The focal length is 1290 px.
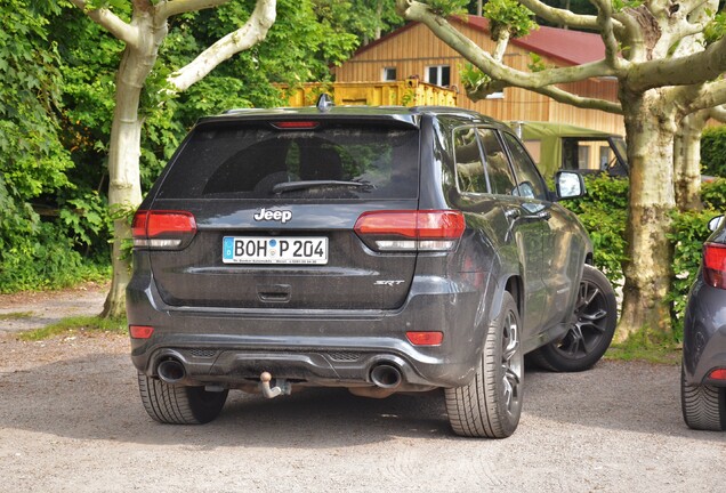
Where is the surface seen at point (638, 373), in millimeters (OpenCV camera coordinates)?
(2048, 945, 9586)

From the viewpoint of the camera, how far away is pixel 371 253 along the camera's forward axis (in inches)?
253

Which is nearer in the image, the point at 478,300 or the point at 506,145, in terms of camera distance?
the point at 478,300

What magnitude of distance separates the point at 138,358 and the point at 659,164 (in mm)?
5673

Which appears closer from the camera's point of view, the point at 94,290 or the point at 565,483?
the point at 565,483

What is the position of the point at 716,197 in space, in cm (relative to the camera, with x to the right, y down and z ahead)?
(339, -47, 1240)

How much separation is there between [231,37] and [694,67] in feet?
18.2

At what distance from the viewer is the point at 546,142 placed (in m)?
32.4

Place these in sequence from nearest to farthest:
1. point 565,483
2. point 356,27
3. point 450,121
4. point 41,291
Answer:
point 565,483 < point 450,121 < point 41,291 < point 356,27

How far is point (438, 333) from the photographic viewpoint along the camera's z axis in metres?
6.38

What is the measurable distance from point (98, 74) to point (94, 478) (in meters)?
12.5

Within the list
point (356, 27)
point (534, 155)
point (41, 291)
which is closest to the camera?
point (41, 291)

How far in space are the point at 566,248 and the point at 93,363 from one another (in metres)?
3.91

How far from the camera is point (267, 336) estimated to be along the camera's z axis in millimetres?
6488

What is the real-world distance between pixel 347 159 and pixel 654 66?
14.8ft

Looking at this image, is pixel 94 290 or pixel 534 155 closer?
pixel 94 290

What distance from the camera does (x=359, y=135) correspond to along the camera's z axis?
6758mm

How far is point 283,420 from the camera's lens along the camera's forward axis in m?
7.64

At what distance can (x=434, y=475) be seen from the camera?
614 cm

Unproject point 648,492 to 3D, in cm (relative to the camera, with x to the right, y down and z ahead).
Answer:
(129, 111, 583)

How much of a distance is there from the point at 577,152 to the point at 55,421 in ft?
88.2

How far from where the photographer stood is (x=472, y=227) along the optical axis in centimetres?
666

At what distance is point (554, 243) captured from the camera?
862 centimetres
